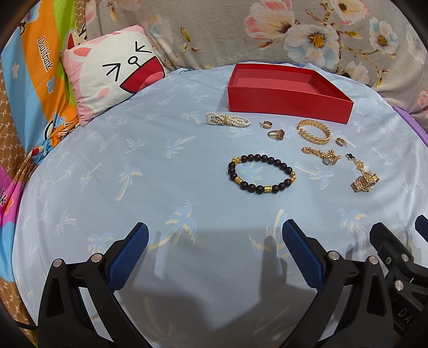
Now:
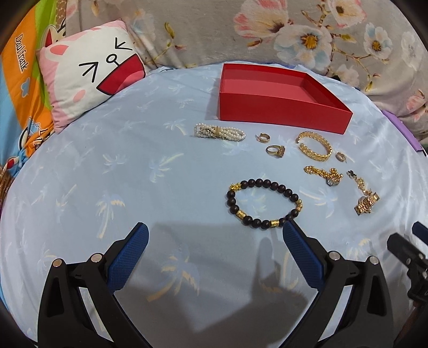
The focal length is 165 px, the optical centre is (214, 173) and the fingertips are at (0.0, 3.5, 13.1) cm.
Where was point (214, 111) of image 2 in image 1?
[226, 104]
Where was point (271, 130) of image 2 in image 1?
[275, 119]
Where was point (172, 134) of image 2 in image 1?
[187, 122]
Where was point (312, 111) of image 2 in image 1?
[314, 101]
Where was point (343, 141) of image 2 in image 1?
[346, 129]
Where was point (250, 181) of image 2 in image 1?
[249, 156]
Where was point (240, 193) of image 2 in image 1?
[240, 166]
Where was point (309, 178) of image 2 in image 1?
[306, 157]
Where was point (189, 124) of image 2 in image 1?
[202, 115]
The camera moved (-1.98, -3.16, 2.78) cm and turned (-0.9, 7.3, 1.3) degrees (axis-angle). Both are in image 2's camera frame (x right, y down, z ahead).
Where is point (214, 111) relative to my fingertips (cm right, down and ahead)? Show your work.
In image 1: (226, 104)
Lens distortion: small
Corrected for the turn = (226, 104) rotated by (0.9, -7.3, -1.3) degrees = (203, 101)
Parallax in x = 203 − 214 = -11 px
Pixels from centre = 203 − 214 = -11 px
Depth = (focal length × move right − pixels from centre × move ahead) ÷ parallax = (165 × (-1.98) − (-11) × 2.78) ÷ (-11) = (-326.7 − (-30.58)) ÷ (-11) = -296.12 ÷ (-11) = 26.9 cm
Right of the camera ≈ 0.1 cm
Down from the camera ≈ -10.7 cm
Offset = (right, down, depth) − fingertips = (0.1, -10.7, 26.9) − (0.0, 3.5, 13.1) = (0.1, -14.2, 13.8) cm
Is that point where the fingertips would close? no
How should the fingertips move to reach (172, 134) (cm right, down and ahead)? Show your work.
In image 1: (187, 122)
Lens distortion: small
Corrected for the turn = (187, 122) rotated by (0.9, -7.3, -1.3) degrees = (163, 118)
Parallax in y = 118 − 134 = -16 px
Pixels from centre = 118 − 173 = -55 px
Depth = (focal length × move down − pixels from centre × move ahead) ÷ parallax = (165 × (-3.16) − (-55) × 2.78) ÷ (-16) = (-521.4 − (-152.9)) ÷ (-16) = -368.5 ÷ (-16) = 23.0 cm
Right of the camera ≈ -6.1 cm
Down from the camera ≈ -5.8 cm
Offset = (right, down, depth) − fingertips = (-6.1, -5.8, 23.0) − (0.0, 3.5, 13.1) = (-6.1, -9.3, 9.9) cm
Is that point where the fingertips would close? no
